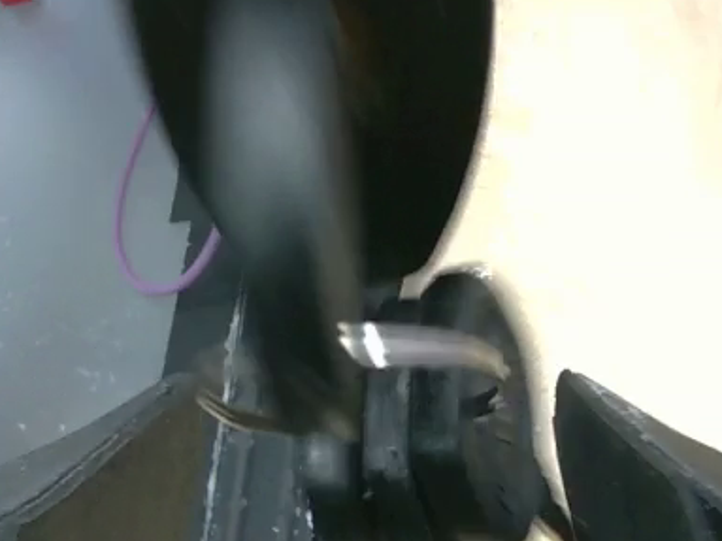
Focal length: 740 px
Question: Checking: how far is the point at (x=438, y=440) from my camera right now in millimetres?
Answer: 111 millimeters

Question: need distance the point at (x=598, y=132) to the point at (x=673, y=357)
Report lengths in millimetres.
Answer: 144 millimeters

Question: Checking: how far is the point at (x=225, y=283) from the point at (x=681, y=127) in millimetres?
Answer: 287 millimeters

